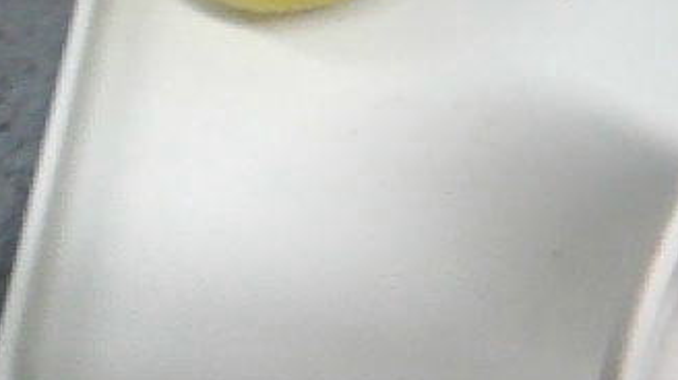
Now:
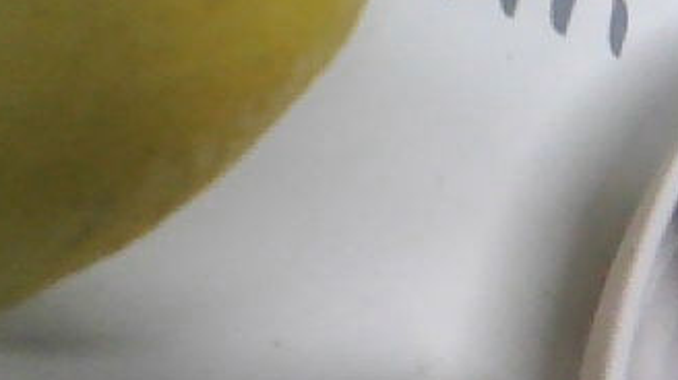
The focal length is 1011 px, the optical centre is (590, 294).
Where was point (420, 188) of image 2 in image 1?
[460, 34]
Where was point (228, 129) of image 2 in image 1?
out of view
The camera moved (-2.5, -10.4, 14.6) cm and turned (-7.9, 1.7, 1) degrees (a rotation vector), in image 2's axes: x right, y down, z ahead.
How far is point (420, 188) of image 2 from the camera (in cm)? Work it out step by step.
Same point in image 1: (460, 34)
Lens distortion: small
Corrected for the turn = (460, 34) rotated by (7.9, -1.7, -1) degrees = (416, -120)
Shift in y = -120 - 188 = -308 px
Pixels from centre = -120 - 294 = -414 px
Depth = (focal length · move down - pixels from centre · move ahead) / shift = (1011 · (-10.4) - (-414) · 14.6) / (-308) = (-10514.4 - (-6044.4)) / (-308) = -4470 / (-308) = 14.5 cm
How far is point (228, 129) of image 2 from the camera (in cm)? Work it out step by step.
Same point in image 1: out of view, so can't triangulate
Depth ≈ 8.6 cm
